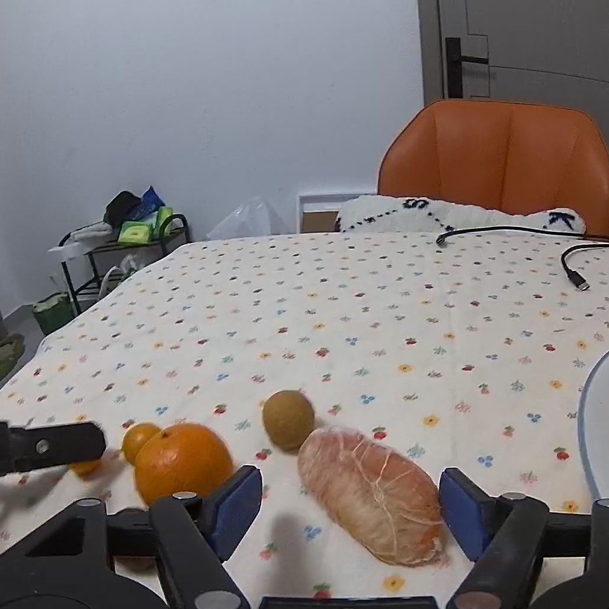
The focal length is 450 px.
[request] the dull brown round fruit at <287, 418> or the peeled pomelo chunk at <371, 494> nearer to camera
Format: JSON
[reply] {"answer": "peeled pomelo chunk"}
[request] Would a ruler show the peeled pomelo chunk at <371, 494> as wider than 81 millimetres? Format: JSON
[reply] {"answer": false}
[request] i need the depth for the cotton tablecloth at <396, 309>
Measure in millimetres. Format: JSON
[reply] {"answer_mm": 318}
